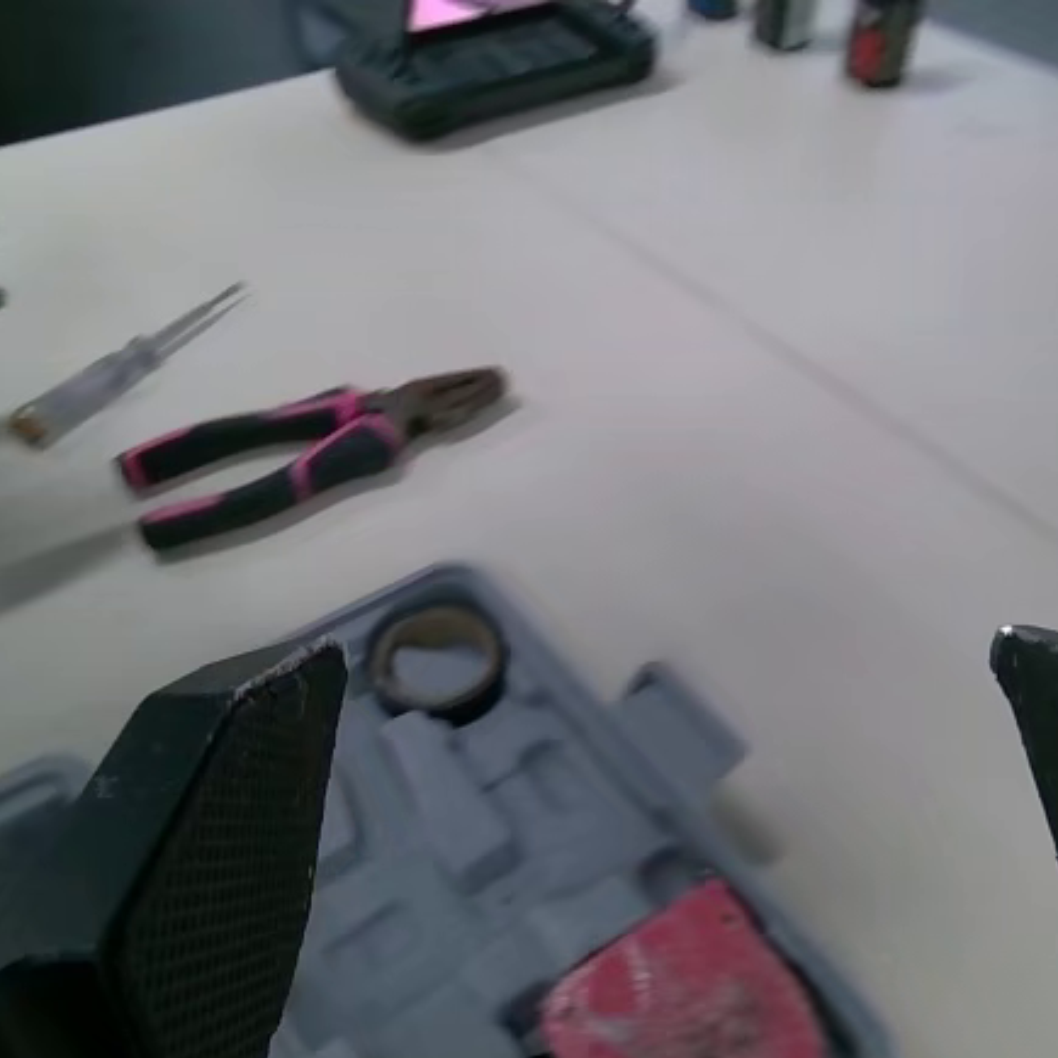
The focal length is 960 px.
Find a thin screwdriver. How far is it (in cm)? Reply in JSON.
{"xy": [49, 414], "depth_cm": 38.4}
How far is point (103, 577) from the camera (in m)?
0.334
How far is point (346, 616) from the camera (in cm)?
30.2
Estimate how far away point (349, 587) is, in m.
0.329
